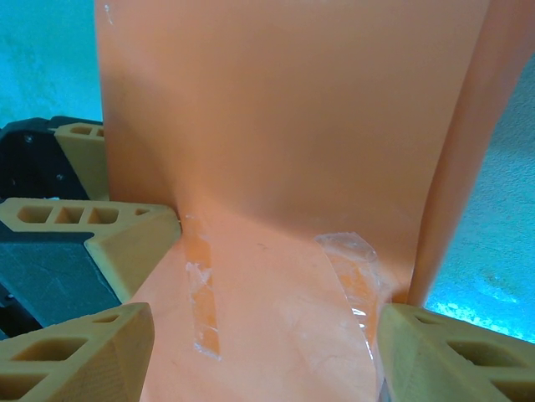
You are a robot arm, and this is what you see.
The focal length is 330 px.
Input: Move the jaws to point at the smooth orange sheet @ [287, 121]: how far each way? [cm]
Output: Right 0.6 cm; up 4.7 cm
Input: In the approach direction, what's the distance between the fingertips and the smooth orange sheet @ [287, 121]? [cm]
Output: 3.6 cm
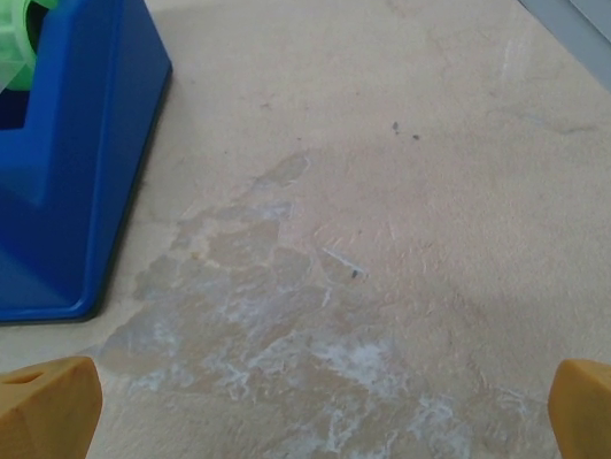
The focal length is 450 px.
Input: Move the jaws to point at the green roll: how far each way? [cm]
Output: Left 11.0 cm; up 6.8 cm
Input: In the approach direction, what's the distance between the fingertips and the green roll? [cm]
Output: 10.1 cm
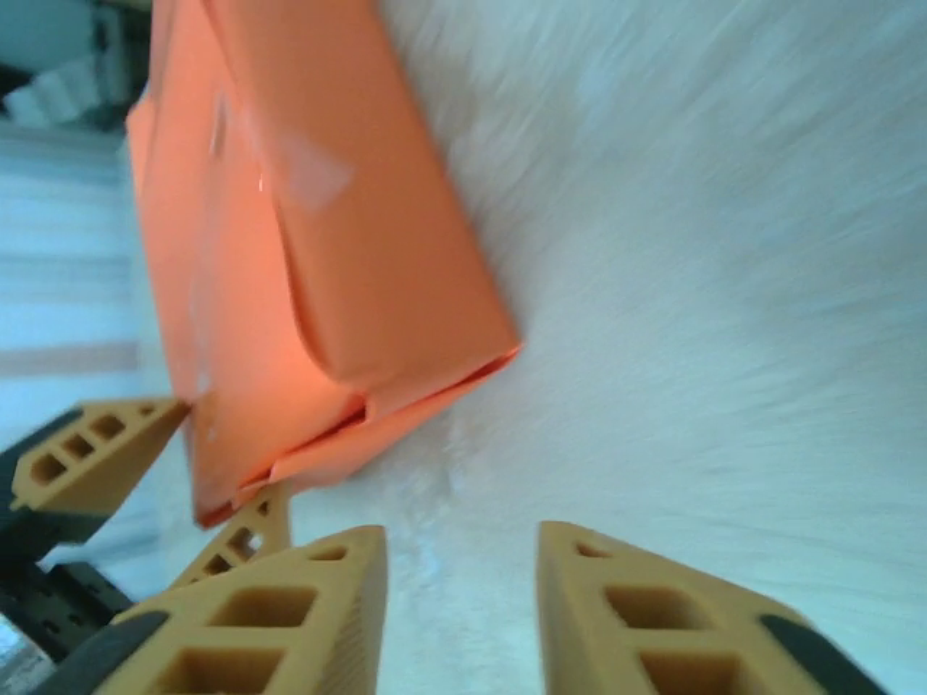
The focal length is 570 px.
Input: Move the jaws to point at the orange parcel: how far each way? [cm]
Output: Left 3.6 cm; up 1.7 cm
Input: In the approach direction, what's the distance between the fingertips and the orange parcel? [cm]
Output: 6.8 cm
